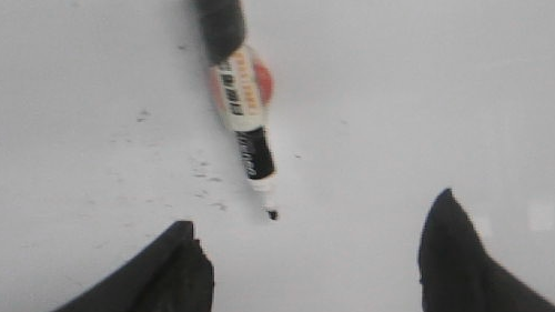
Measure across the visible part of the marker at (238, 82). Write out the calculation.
Real size: about 2.9 cm
Edge pixels: (211, 92), (269, 73)
Size in pixels = sqrt((269 - 211)^2 + (92 - 73)^2) = 61 px
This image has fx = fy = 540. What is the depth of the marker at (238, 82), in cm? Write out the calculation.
Depth = focal length * real size / size in pixels = 540 * 2.9 / 61 = 25.7 cm
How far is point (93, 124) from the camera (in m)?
0.272
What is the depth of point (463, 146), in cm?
29.5
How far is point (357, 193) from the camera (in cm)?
30.4
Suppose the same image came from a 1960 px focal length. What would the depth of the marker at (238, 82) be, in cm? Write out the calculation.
Depth = focal length * real size / size in pixels = 1960 * 2.9 / 61 = 93.2 cm
